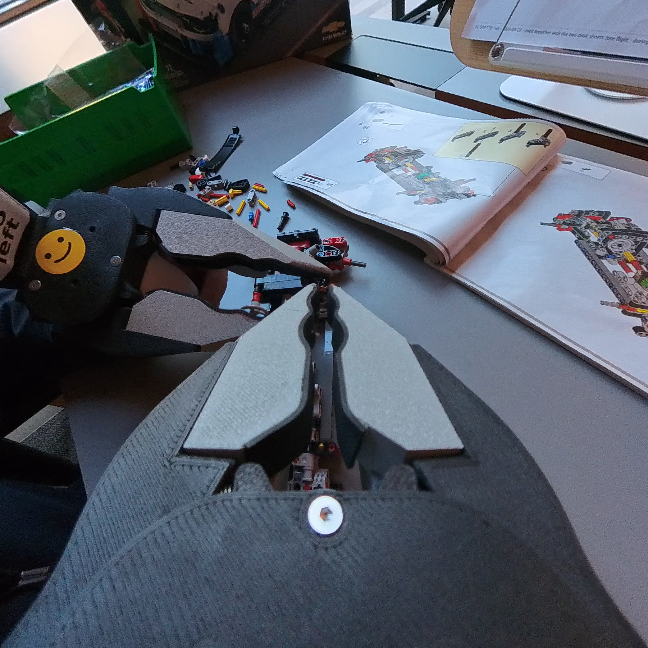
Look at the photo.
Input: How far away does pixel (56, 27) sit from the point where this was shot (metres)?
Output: I'd estimate 0.902 m.
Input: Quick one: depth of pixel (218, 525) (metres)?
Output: About 0.049 m from the camera.
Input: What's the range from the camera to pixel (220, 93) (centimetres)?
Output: Roughly 55.3 cm from the viewpoint.
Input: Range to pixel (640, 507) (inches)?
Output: Depth: 6.6 in.
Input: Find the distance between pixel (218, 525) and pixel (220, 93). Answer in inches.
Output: Close to 28.5 in.
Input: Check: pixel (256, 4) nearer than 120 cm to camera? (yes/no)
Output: Yes
